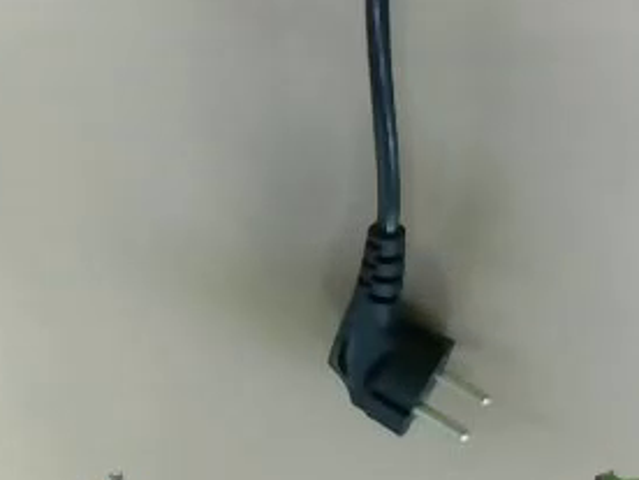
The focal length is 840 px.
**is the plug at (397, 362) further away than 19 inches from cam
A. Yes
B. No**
B

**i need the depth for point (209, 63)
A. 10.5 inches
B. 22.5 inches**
A

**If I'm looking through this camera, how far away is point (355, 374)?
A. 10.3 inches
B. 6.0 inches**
A

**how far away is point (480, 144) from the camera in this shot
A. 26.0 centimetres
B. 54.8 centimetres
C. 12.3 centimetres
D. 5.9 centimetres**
A

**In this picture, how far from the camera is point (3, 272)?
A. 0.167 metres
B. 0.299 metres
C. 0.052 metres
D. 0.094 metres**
B

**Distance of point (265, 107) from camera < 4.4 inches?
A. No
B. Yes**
A

